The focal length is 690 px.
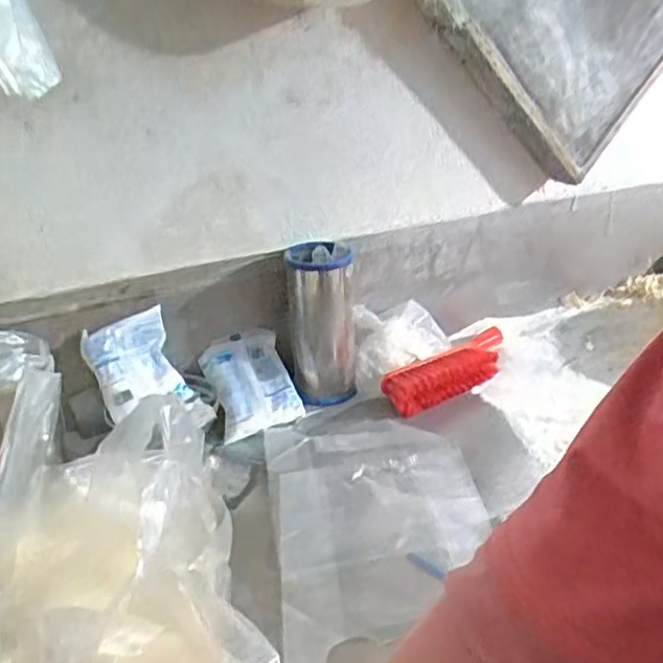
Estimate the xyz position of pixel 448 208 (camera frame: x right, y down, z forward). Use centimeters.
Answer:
(21.4, -22.5, 126.8)

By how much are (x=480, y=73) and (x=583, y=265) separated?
44.5 cm

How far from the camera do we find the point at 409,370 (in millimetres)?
1014

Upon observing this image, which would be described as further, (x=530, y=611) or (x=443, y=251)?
(x=443, y=251)

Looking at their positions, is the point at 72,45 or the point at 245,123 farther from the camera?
the point at 245,123

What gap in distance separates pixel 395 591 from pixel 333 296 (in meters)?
0.484

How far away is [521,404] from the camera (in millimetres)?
990

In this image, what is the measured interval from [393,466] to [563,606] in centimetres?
58.1

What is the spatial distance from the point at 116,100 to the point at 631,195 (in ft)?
3.194

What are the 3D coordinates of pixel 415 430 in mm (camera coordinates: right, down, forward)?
(113, 132, 925)

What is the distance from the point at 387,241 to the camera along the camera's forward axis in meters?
1.117

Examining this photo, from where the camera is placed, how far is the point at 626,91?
115.7 cm

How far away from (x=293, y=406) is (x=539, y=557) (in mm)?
709

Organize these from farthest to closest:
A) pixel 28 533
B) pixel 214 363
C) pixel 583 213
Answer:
pixel 583 213, pixel 214 363, pixel 28 533

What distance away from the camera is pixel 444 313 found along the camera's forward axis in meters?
1.231

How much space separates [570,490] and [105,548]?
0.460 meters

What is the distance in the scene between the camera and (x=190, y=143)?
40.02 inches

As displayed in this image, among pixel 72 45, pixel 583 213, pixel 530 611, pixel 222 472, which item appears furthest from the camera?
pixel 583 213

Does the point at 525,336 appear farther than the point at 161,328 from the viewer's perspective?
Yes

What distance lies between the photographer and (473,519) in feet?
2.471

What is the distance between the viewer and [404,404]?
97.1 cm

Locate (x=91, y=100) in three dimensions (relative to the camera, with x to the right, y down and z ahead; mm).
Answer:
(-275, -264, 793)

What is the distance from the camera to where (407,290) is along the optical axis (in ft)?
3.844
